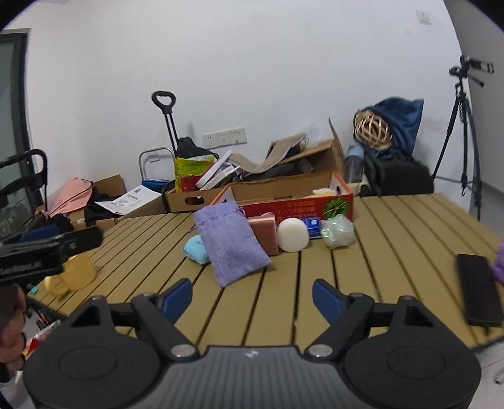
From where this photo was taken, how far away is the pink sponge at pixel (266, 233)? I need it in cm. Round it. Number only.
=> 43
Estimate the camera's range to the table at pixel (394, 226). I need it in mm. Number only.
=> 447
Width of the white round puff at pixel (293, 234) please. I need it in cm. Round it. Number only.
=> 6
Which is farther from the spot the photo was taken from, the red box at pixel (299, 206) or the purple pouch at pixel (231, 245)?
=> red box
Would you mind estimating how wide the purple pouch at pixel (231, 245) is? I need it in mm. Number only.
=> 87
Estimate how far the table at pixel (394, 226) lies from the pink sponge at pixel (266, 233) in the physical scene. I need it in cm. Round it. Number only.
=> 28
